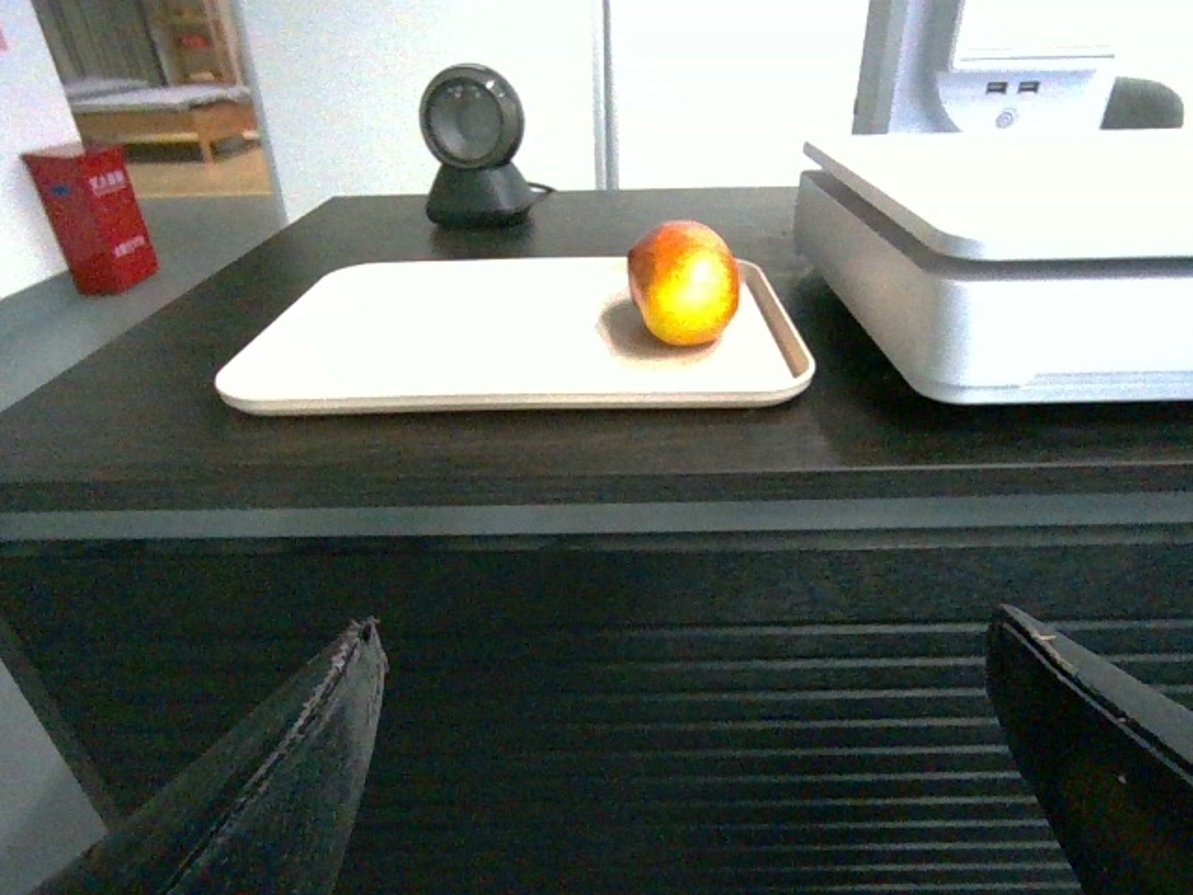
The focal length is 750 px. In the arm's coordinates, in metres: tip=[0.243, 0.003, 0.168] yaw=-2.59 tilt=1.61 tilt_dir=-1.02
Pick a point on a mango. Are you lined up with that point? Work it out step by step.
Mango: at (685, 284)
Going straight down, the gripper lands: below the image
Offset right in the image ≈ 0.031 m
Offset up in the image ≈ 0.326 m
Image right, in the arm's axes = (cos(yaw), sin(yaw)) = (cos(-2.59), sin(-2.59)) = (-0.852, -0.524)
Image up, in the arm's axes = (-sin(yaw), cos(yaw)) = (0.524, -0.852)
Move = offset right × image right + offset up × image up = 0.031 × (-0.852, -0.524) + 0.326 × (0.524, -0.852) = (0.144, -0.294) m
Goal = tip + move = (0.243, 0.003) + (0.144, -0.294) = (0.387, -0.291) m
Distance to move = √(0.144² + (-0.294)²) = 0.327 m
Lined up (within 0.02 m)? 0.327 ≥ 0.02, so no
